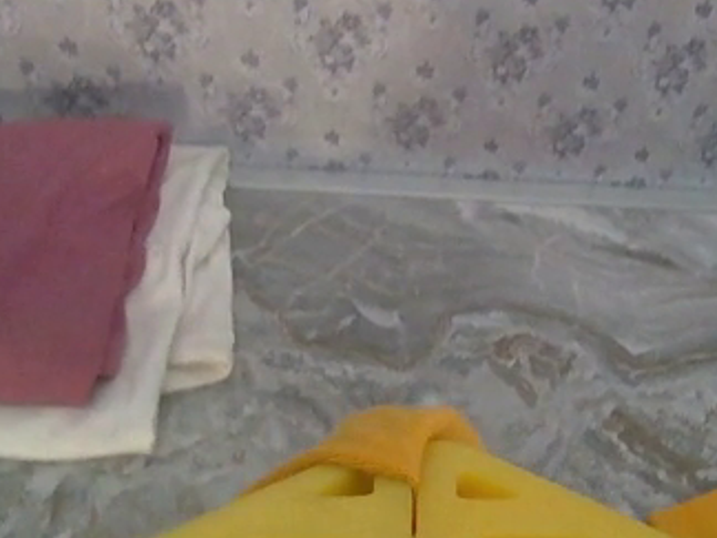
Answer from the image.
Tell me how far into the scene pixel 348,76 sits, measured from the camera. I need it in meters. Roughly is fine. Roughly 0.57 m from the viewpoint.
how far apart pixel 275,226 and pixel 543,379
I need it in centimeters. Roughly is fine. Around 20 cm.
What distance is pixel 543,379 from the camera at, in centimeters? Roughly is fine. I'd say 52 cm.
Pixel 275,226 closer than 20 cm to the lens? no
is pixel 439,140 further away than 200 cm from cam no
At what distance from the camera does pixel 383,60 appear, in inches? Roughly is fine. It's 22 in away.
